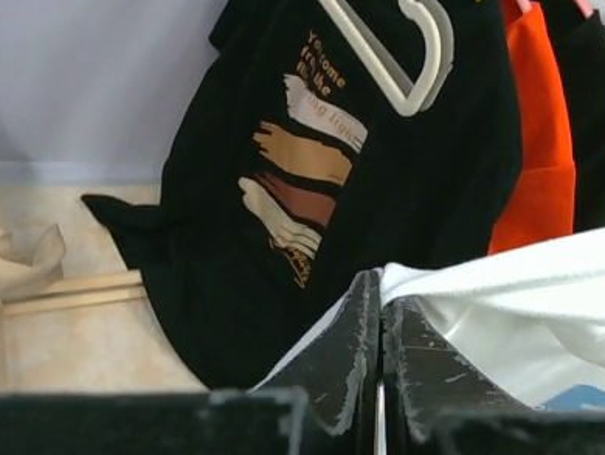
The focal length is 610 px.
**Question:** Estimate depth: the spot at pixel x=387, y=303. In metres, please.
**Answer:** About 0.125 metres.

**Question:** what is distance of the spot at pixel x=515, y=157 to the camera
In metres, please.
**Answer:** I'd say 0.481 metres.

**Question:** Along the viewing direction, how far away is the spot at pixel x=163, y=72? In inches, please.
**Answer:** About 33.1 inches from the camera.

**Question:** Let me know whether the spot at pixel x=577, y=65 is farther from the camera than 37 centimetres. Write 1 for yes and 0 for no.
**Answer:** 1

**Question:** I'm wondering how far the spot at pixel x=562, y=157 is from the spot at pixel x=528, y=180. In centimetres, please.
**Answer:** Just about 3.7 centimetres.

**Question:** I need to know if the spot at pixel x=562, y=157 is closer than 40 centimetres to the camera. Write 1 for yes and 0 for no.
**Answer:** 0

